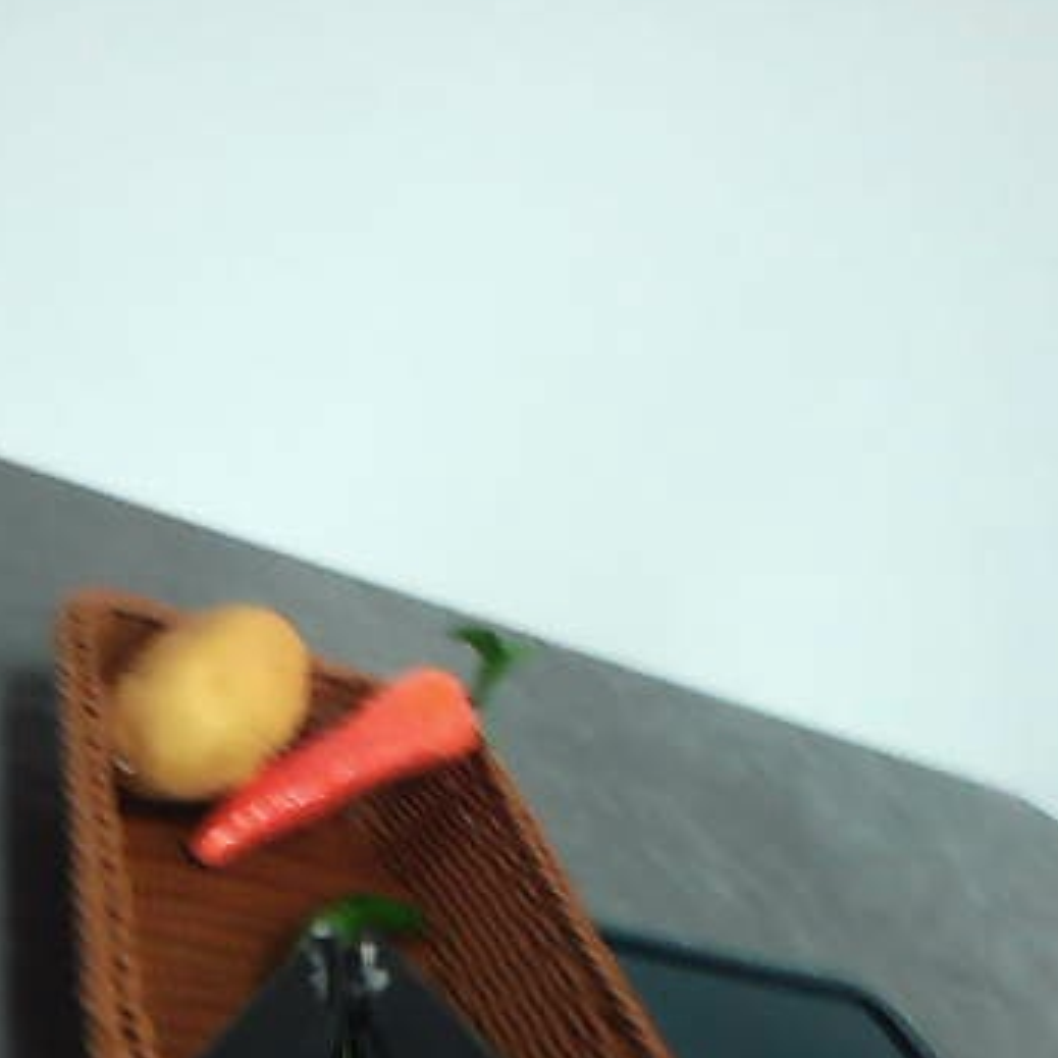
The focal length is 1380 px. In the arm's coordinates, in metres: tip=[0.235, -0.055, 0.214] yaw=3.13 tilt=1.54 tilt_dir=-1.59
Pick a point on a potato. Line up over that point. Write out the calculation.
Potato: at (212, 695)
Where the gripper would land: below the image
Error right in the image ≈ 0.003 m
Error up in the image ≈ 0.336 m
Image right, in the arm's axes = (cos(yaw), sin(yaw)) = (cos(3.13), sin(3.13)) = (-1.000, 0.012)
Image up, in the arm's axes = (-sin(yaw), cos(yaw)) = (-0.012, -1.000)
Move = error right × image right + error up × image up = 0.003 × (-1.000, 0.012) + 0.336 × (-0.012, -1.000) = (-0.007, -0.336) m
Target = tip + move = (0.235, -0.055) + (-0.007, -0.336) = (0.228, -0.391) m
Distance to move = √((-0.007)² + (-0.336)²) = 0.336 m
Lined up already (within 0.02 m)? 0.336 ≥ 0.02, so no
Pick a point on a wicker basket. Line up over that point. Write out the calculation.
Wicker basket: at (184, 940)
Where the gripper would land: below the image
Error right in the image ≈ 0.027 m
Error up in the image ≈ 0.285 m
Image right, in the arm's axes = (cos(yaw), sin(yaw)) = (cos(3.13), sin(3.13)) = (-1.000, 0.012)
Image up, in the arm's axes = (-sin(yaw), cos(yaw)) = (-0.012, -1.000)
Move = error right × image right + error up × image up = 0.027 × (-1.000, 0.012) + 0.285 × (-0.012, -1.000) = (-0.030, -0.285) m
Target = tip + move = (0.235, -0.055) + (-0.030, -0.285) = (0.205, -0.340) m
Distance to move = √((-0.030)² + (-0.285)²) = 0.287 m
Lined up already (within 0.02 m)? 0.287 ≥ 0.02, so no
